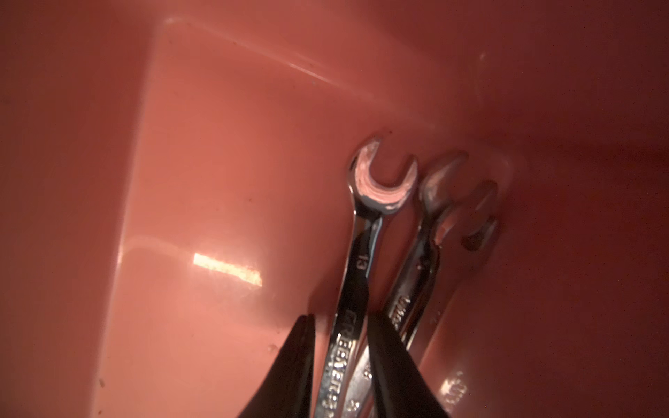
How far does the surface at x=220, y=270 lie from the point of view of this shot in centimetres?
around 9 centimeters
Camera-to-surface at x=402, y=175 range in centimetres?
around 9 centimeters
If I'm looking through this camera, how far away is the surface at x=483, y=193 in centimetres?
around 9 centimeters
